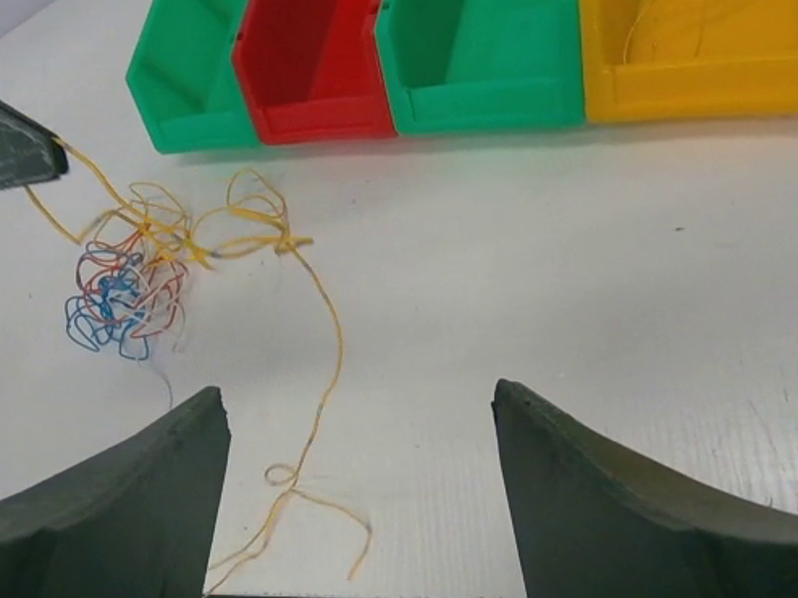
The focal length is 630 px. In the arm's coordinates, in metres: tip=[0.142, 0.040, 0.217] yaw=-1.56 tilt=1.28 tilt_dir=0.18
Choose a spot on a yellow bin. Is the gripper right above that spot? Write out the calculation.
Yellow bin: pixel (713, 20)
Spot straight below the gripper: (567, 480)
Error right in the image ~ 0.109 m
Error up in the image ~ 0.241 m
Image right, in the arm's axes = (cos(yaw), sin(yaw)) = (cos(-1.56), sin(-1.56)) = (0.011, -1.000)
Image up, in the arm's axes = (-sin(yaw), cos(yaw)) = (1.000, 0.011)
Move = error right * image right + error up * image up = 0.109 * (0.011, -1.000) + 0.241 * (1.000, 0.011) = (0.242, -0.106) m
Goal = tip + move = (0.142, 0.040) + (0.242, -0.106) = (0.384, -0.066) m
Length of the move = sqrt(0.242**2 + (-0.106)**2) = 0.264 m
Lined up (within 0.02 m)? 0.264 >= 0.02, so no
